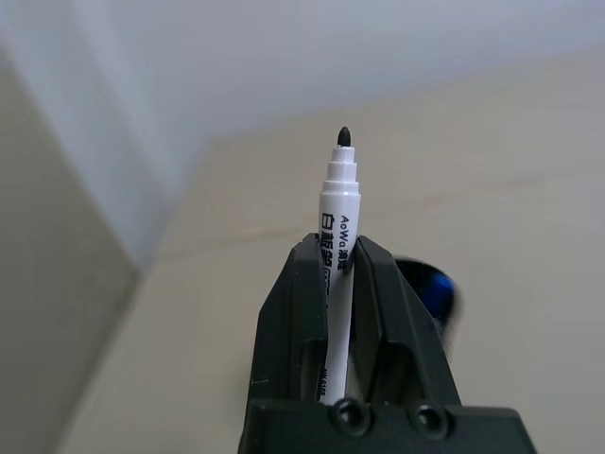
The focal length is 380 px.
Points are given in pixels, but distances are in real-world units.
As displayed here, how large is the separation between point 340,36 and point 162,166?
57.8 centimetres

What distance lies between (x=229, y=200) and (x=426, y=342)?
0.670 meters

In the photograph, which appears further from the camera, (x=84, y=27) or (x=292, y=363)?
(x=84, y=27)

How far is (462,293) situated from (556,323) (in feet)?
0.263

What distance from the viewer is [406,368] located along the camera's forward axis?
0.259 ft

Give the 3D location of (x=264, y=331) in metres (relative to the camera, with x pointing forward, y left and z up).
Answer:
(0.085, 0.009, -0.023)

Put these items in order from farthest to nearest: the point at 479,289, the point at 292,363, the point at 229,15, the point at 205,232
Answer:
1. the point at 229,15
2. the point at 205,232
3. the point at 479,289
4. the point at 292,363

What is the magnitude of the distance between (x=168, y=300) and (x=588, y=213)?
0.543 meters

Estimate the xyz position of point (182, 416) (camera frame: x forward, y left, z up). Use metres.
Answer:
(0.360, 0.116, -0.182)

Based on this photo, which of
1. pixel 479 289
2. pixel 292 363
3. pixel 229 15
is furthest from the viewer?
pixel 229 15

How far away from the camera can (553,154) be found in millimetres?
543

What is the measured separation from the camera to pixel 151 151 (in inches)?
40.08

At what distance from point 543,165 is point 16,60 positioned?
100.4 centimetres

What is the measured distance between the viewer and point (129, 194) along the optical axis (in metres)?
0.993

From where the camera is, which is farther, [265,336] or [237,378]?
[237,378]

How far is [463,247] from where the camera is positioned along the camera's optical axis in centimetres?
42.5

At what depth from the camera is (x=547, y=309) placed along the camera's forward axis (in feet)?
1.083

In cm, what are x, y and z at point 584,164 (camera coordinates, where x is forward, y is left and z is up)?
(50.6, -38.4, 8.8)

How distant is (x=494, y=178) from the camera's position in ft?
1.738

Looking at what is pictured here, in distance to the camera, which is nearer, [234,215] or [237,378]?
[237,378]

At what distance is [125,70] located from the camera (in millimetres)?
919

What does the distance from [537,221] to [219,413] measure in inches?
15.90

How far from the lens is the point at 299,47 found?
0.886 meters
